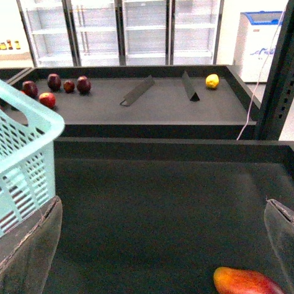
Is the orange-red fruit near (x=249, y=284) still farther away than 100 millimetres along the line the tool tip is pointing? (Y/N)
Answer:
Y.
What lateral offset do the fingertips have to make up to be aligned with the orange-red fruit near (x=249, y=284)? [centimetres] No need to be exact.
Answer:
18 centimetres right.
